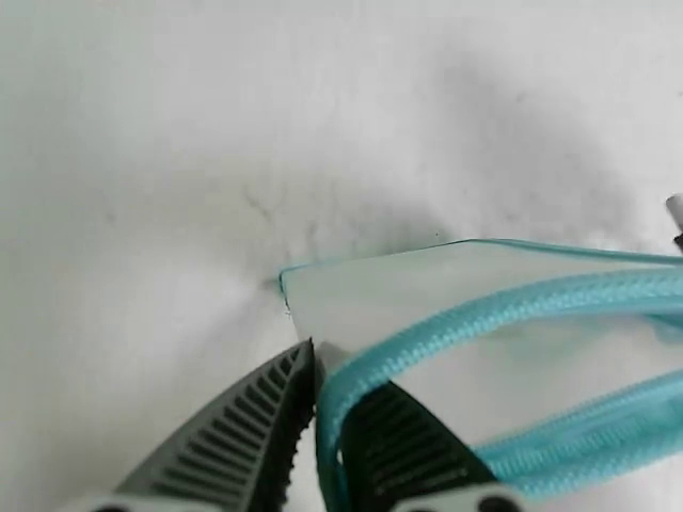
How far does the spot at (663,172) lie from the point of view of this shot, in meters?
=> The camera is 0.320 m from the spot at (663,172).
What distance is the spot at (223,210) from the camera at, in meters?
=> It's roughly 0.306 m from the lens.
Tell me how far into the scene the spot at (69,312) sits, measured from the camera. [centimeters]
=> Close to 29.1 cm.
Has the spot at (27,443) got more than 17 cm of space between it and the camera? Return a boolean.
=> True
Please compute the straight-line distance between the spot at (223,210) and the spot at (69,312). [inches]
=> Estimated: 4.3 in.
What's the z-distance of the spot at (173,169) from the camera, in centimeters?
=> About 31.0 cm.
